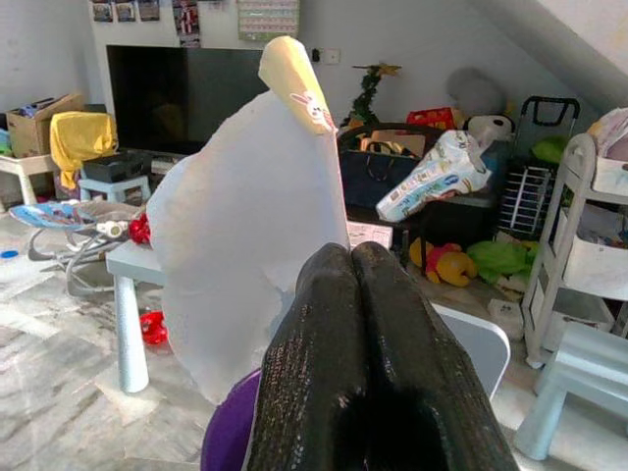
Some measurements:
**Question:** The wrapper at [250, 222] to the spot at [376, 311], how far?
(A) 15.8 centimetres (B) 8.5 centimetres (C) 29.6 centimetres
**Answer:** B

**Question:** In terms of distance from the camera, by what margin does the wrapper at [250, 222] exceed the spot at [376, 311]?
(A) 14.2 centimetres (B) 7.7 centimetres (C) 26.2 centimetres
**Answer:** B

**Question:** Which one's further back, the spot at [561, 420] or the spot at [400, 271]?
(A) the spot at [561, 420] (B) the spot at [400, 271]
**Answer:** A

**Question:** Estimate the real-world distance between the spot at [561, 420] and the spot at [565, 283].
(A) 15.2 centimetres (B) 9.1 centimetres (C) 25.2 centimetres (D) 41.9 centimetres
**Answer:** D

**Question:** Camera-to-spot at [565, 283] range?
(A) 59.5 centimetres (B) 269.2 centimetres (C) 126.6 centimetres
**Answer:** C

